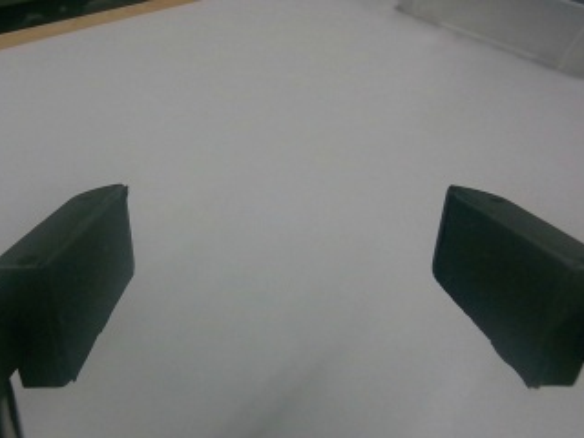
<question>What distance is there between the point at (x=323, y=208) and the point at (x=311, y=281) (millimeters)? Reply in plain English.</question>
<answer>That's roughly 49 millimetres.</answer>
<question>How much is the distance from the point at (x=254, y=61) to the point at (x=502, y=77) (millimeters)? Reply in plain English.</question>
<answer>Estimated: 220 millimetres.</answer>
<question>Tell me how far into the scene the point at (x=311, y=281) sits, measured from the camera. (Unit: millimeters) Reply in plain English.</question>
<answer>182 millimetres.</answer>
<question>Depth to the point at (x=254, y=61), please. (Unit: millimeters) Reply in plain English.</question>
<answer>I'd say 328 millimetres.</answer>
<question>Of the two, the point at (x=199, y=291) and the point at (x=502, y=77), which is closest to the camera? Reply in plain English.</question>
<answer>Should be the point at (x=199, y=291).</answer>
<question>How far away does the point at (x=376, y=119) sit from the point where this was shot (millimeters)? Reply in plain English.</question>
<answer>It's 288 millimetres away.</answer>
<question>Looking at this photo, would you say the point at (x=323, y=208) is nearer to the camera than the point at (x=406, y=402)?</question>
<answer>nope</answer>
